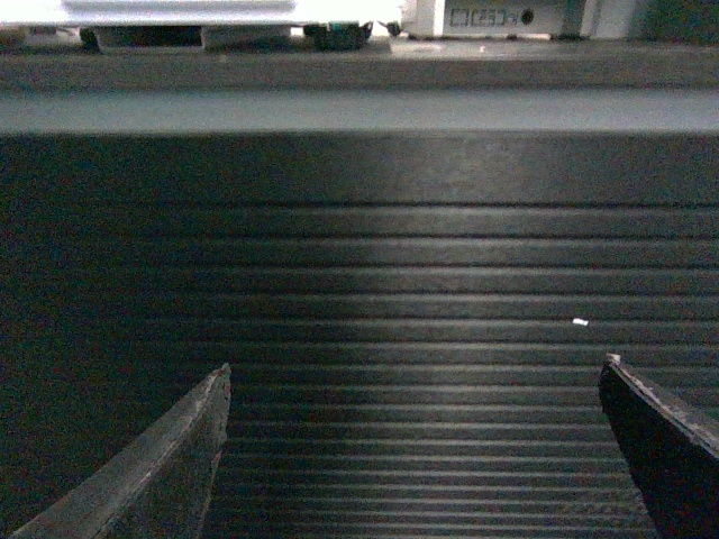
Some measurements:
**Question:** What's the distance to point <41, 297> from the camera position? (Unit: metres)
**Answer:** About 0.313 metres from the camera.

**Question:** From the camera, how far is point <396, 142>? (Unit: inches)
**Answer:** Close to 10.2 inches.

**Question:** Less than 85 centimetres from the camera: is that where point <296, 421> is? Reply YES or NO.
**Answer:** YES.

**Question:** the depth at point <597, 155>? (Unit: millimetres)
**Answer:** Maybe 260 millimetres.

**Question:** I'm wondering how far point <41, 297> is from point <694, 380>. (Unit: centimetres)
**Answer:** Approximately 48.4 centimetres.

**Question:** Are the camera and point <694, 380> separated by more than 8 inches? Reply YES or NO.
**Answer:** YES.

